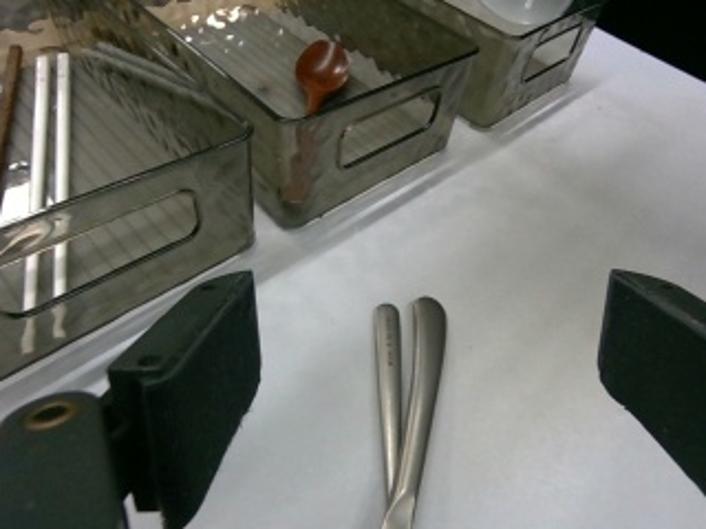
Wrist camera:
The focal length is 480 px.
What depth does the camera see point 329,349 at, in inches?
The camera is separated from point 329,349 by 9.5 in.
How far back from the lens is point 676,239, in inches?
Measured from the camera, point 676,239 is 12.4 in away.
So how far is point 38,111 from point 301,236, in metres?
Measured in 3D, the distance from point 38,111 to point 301,236 is 0.192 m.
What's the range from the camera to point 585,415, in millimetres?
Relative to the camera, point 585,415 sits at a depth of 228 mm.
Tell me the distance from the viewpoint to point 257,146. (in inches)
Seen from the camera, point 257,146 lies at a depth of 10.1 in.
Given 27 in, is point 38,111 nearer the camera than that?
yes
